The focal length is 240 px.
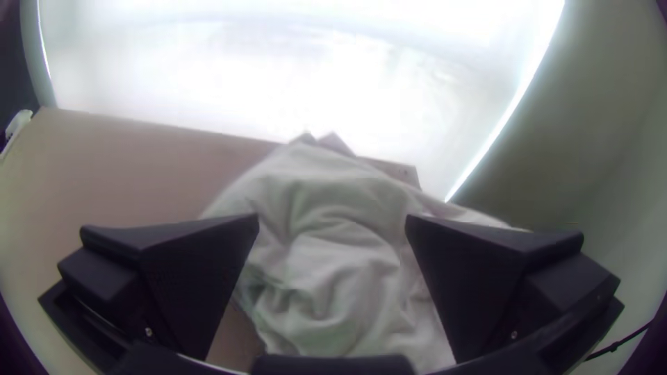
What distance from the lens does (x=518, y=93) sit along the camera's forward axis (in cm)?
45.5

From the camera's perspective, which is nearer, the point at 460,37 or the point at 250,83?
the point at 460,37

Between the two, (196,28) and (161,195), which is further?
(196,28)

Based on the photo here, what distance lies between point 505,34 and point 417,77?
9.55 inches

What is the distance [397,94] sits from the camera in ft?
1.70

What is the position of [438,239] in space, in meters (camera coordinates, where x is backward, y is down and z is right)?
(-0.077, 0.029, 0.038)

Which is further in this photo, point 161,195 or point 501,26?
point 501,26

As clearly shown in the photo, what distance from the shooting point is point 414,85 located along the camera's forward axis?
49.6cm

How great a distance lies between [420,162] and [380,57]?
0.33 metres

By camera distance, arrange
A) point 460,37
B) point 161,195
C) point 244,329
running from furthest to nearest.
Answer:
point 460,37, point 161,195, point 244,329

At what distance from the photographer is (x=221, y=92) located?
1.811ft

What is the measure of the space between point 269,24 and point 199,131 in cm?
26.7

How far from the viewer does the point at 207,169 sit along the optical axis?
1.018ft

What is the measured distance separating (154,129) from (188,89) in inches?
10.30

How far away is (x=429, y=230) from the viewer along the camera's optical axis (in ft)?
0.28

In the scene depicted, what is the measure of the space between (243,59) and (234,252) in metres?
0.52

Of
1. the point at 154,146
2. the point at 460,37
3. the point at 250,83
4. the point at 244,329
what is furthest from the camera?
the point at 250,83

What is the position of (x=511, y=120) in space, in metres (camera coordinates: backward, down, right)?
(-0.512, -0.106, 0.483)

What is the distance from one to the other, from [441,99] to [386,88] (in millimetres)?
136

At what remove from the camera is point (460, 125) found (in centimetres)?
54.9

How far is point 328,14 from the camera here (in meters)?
0.41

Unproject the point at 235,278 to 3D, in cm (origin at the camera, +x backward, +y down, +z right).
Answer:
(-8.1, 4.8, -3.9)

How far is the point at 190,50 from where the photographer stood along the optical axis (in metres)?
0.48
